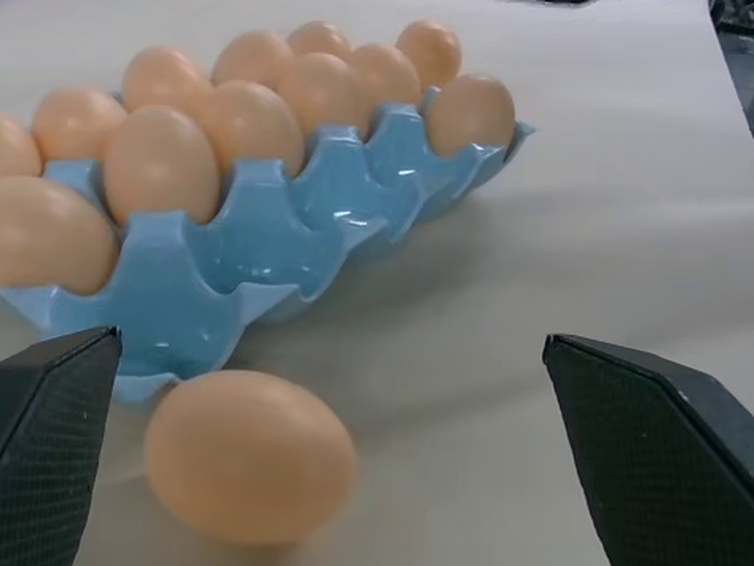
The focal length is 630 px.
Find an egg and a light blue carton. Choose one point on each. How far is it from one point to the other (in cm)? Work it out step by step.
Egg: at (249, 456), depth: about 13.0 cm
Light blue carton: at (188, 284), depth: about 18.0 cm
Offset across the image: about 4.3 cm
Depth offset = 18.0 - 13.0 = 5.0 cm
Straight-line distance = sqrt(offset across the image^2 + depth offset^2) = sqrt(4.3^2 + 5.0^2) = 6.6 cm
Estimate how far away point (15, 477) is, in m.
0.06
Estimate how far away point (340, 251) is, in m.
0.19
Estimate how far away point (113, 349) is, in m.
0.10
